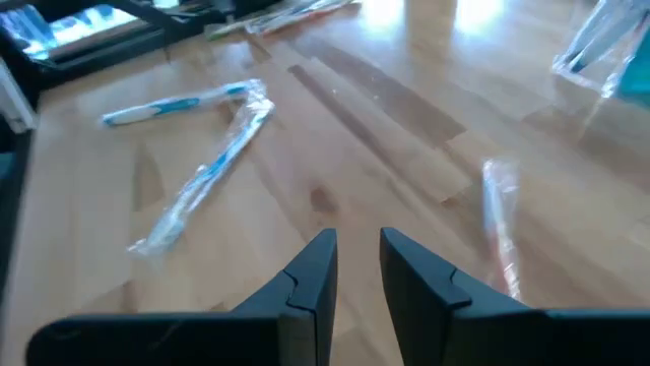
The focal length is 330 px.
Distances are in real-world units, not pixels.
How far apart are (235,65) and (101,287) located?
0.320 m

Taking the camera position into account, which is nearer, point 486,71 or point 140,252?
point 140,252

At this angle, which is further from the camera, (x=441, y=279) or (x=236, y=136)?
(x=236, y=136)

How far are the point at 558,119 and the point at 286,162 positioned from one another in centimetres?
24.9

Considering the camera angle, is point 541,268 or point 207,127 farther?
point 207,127

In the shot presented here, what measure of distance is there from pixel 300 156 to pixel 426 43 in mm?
240

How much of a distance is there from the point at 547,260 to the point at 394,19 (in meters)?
0.393

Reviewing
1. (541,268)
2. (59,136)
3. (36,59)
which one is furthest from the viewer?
(36,59)

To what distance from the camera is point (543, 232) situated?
0.223 meters

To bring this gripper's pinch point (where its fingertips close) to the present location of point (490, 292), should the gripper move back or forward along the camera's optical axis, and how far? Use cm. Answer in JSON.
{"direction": "back", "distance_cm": 4.5}

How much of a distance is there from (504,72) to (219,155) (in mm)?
312

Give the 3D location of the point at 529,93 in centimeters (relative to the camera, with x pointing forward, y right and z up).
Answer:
(32.3, 19.6, 8.8)

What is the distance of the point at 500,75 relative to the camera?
1.146 feet

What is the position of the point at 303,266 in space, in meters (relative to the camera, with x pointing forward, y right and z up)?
(0.075, -0.006, -0.019)

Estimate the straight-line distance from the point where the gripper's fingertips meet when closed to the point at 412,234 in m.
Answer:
0.138

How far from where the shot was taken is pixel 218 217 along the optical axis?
0.275m

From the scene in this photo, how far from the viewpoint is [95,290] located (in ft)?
0.799

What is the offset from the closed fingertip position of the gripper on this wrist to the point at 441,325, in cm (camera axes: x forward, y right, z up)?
(-4.8, 1.0, -0.8)

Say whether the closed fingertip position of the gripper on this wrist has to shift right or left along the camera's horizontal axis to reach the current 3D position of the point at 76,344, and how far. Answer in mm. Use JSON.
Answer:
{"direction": "left", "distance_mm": 37}

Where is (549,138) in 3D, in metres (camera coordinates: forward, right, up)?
(0.279, 0.187, 0.037)

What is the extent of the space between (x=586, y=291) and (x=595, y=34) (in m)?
0.254

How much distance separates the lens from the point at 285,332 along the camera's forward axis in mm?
35

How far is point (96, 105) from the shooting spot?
0.435 m

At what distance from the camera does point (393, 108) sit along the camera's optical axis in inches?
13.35

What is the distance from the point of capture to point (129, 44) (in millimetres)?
514

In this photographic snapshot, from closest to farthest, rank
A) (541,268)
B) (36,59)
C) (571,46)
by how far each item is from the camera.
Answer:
(541,268), (571,46), (36,59)

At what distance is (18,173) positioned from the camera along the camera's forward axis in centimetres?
35.7
